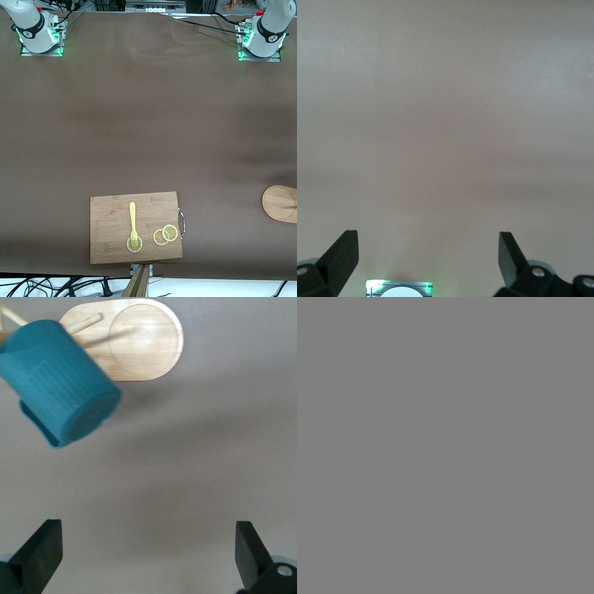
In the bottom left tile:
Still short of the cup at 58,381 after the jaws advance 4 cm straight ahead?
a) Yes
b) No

a) Yes

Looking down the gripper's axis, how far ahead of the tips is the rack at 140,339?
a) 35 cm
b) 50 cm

a) 35 cm

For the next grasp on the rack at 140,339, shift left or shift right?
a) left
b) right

a) left

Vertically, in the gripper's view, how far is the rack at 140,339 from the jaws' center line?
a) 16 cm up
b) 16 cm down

a) 16 cm up

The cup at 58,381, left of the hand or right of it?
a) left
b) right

a) left

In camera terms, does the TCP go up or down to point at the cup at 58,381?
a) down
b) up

b) up

